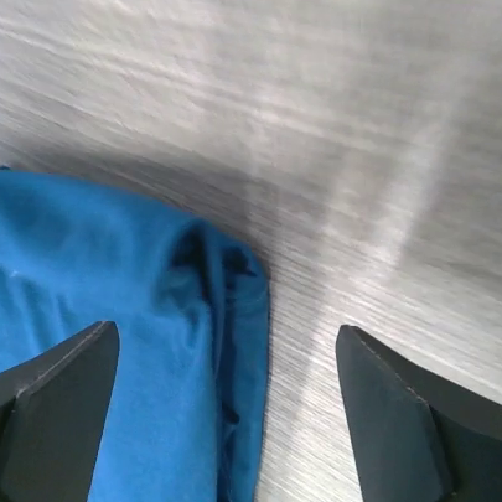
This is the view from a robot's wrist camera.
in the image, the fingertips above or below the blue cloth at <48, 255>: below
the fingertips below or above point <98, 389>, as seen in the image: above
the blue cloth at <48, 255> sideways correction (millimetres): left: 76
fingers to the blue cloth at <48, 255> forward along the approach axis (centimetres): 5.4
